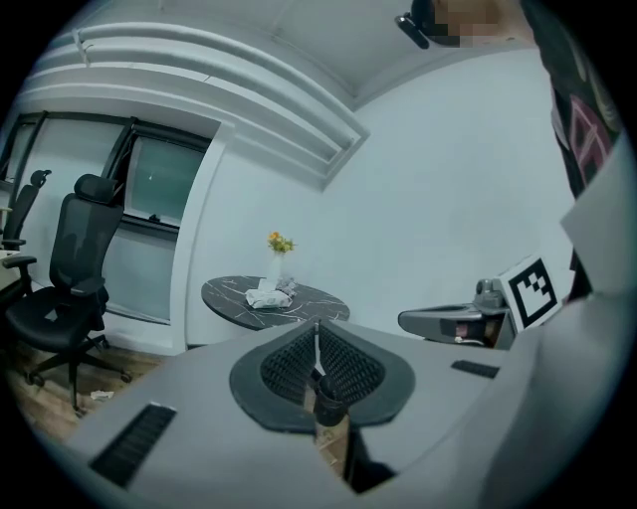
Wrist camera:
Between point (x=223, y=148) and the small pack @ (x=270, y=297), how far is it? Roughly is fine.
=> 109 centimetres
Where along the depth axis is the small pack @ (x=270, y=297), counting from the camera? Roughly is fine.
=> 60 centimetres
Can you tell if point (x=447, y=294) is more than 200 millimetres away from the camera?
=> Yep
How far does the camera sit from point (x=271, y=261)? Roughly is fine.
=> 121 centimetres
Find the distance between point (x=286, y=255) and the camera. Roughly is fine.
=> 128 centimetres
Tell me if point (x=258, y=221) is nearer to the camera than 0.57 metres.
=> Nope
